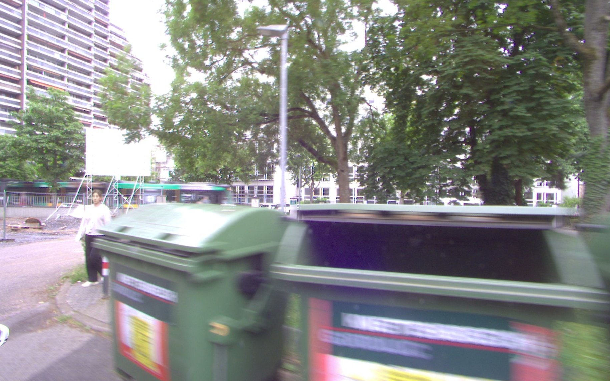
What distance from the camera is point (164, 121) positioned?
27.4 feet

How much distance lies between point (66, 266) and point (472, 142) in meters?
16.6

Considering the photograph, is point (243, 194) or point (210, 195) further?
point (243, 194)

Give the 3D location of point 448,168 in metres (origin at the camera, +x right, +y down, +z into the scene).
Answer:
(5.98, -0.86, 13.78)

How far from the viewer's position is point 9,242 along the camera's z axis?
41.1 ft

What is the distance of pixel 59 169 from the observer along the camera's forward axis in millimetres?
28962

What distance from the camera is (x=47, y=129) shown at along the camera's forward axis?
1135 inches

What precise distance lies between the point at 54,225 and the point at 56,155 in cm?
1391

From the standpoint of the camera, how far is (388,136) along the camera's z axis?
20.2m

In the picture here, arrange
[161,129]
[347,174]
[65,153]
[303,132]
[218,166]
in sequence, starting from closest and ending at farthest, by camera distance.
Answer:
[161,129], [347,174], [303,132], [218,166], [65,153]

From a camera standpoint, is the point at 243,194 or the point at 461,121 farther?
the point at 243,194

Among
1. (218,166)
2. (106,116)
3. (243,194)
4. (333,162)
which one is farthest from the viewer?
(243,194)

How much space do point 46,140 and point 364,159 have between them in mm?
26973

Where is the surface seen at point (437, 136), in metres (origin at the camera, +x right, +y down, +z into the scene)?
(5.76, -2.26, 14.47)

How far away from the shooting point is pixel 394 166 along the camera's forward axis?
53.0ft

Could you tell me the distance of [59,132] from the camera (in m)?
28.2

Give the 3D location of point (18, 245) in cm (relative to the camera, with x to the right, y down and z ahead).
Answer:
(-1025, 189, 1155)

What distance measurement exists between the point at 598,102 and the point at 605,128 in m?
0.64

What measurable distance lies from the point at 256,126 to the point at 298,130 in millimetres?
6066

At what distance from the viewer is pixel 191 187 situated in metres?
34.5

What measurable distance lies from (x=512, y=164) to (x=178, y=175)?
47155 mm

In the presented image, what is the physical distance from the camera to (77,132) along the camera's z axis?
29.6m
